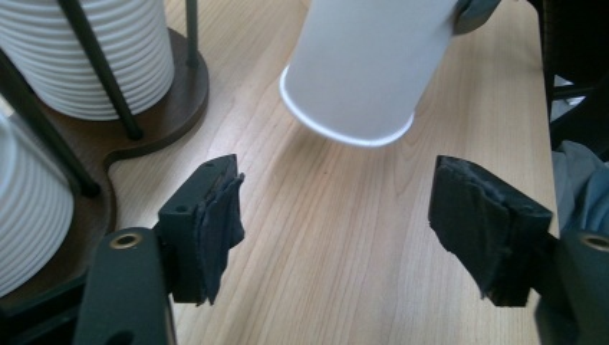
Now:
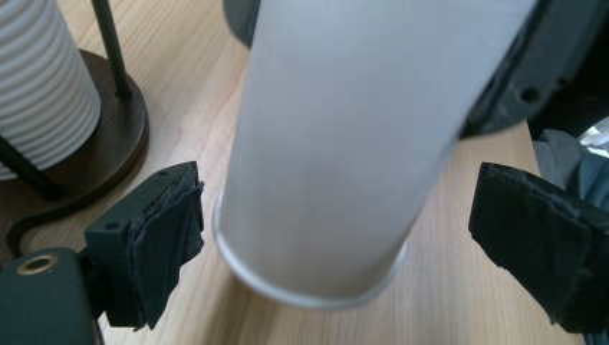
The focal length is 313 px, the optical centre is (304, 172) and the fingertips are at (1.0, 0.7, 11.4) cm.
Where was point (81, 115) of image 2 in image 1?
[162, 75]
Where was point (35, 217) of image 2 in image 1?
[121, 152]
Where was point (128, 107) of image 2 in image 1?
[195, 74]
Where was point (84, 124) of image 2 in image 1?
[163, 83]
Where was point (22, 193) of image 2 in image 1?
[115, 131]
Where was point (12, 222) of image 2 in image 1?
[106, 152]
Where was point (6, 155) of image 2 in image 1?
[116, 99]
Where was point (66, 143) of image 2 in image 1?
[151, 95]
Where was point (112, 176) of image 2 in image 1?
[179, 128]
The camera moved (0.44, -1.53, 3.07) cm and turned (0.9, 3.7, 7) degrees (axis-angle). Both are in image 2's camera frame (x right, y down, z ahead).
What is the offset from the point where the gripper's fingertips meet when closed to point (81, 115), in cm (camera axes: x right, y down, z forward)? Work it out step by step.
In image 1: (162, 75)
Lens distortion: small
With the camera's turn undone = (162, 75) rotated by (-0.9, -3.7, -7) degrees = (127, 97)
Shift in x = 127 - 81 = 46 px
Pixels from centre = 127 - 304 = -177 px
Depth = (focal length × move right - pixels from centre × move ahead) / shift = (313 × 0.44 - (-177) × 3.07) / 46 = (137.72 - (-543.39)) / 46 = 681.11 / 46 = 14.8 cm
Right of the camera ≈ -10.7 cm
Down from the camera ≈ -2.7 cm
Offset = (right, down, depth) - fingertips = (-10.7, -2.7, 14.8) - (1.0, 0.7, 11.4) = (-11.7, -3.4, 3.4) cm
Between the fingers? no
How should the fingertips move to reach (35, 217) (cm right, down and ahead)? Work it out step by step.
In image 1: (121, 152)
Lens distortion: small
With the camera's turn undone = (121, 152) rotated by (-0.9, -3.7, -7) degrees = (92, 181)
Shift in x = 92 - 35 = 57 px
Pixels from centre = 92 - 304 = -212 px
Depth = (focal length × move right - pixels from centre × move ahead) / shift = (313 × 0.44 - (-212) × 3.07) / 57 = (137.72 - (-650.84)) / 57 = 788.56 / 57 = 13.8 cm
Right of the camera = (x - centre x) × depth / focal length = (35 - 304) × 13.8 / 313 = -11.9 cm
Down from the camera = (y - centre y) × depth / focal length = (217 - 172) × 13.8 / 313 = 2.0 cm
Offset = (right, down, depth) - fingertips = (-11.9, 2.0, 13.8) - (1.0, 0.7, 11.4) = (-12.9, 1.3, 2.4) cm
Between the fingers? no
